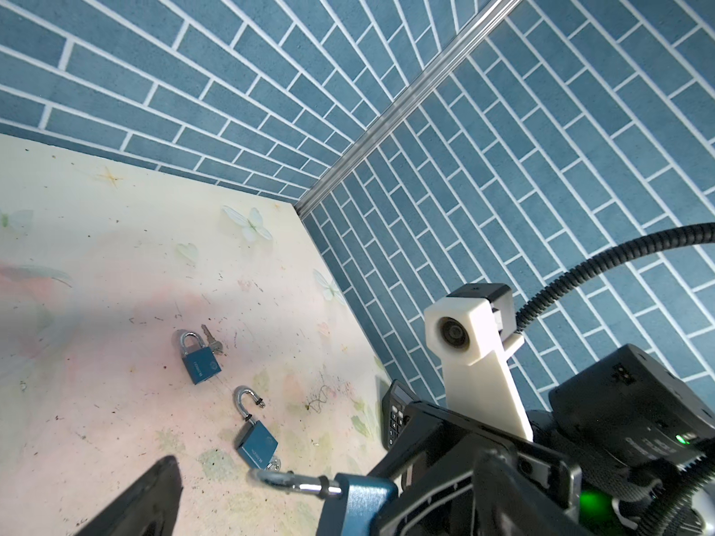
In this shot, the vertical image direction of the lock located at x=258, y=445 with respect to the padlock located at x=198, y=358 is down.
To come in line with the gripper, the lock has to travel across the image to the right.
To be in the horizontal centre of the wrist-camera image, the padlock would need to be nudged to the right.
